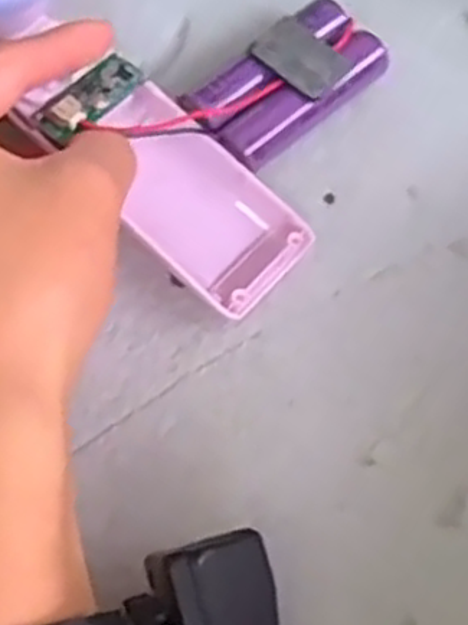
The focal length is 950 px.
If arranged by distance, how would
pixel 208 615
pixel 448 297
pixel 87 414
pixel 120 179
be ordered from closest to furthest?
1. pixel 208 615
2. pixel 120 179
3. pixel 87 414
4. pixel 448 297

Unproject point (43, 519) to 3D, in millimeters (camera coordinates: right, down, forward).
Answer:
(-40, 44, 200)

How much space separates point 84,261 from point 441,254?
133 mm

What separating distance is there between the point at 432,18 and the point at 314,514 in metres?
0.189

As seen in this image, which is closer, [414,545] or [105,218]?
[105,218]

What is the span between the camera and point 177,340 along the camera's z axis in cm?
29.2

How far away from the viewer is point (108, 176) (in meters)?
0.249

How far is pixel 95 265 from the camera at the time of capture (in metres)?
0.230

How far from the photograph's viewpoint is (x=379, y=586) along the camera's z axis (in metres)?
0.269

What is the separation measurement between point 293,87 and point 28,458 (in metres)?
0.162

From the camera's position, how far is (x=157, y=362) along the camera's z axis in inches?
11.33

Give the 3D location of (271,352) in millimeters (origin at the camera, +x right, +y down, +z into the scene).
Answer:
(11, 12, 294)

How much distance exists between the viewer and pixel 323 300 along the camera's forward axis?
303 mm

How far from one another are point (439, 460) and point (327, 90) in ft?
0.399

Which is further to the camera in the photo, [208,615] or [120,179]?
[120,179]

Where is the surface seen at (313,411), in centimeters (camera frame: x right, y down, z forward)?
(2.3, 2.9, 28.7)

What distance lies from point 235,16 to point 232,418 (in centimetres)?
15.1

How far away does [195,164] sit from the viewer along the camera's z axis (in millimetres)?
302

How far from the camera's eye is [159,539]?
0.861 ft

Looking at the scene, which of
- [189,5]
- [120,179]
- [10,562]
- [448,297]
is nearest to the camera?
[10,562]

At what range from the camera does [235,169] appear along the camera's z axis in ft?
0.994

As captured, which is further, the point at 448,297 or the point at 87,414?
the point at 448,297

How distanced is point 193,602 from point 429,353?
0.115 metres
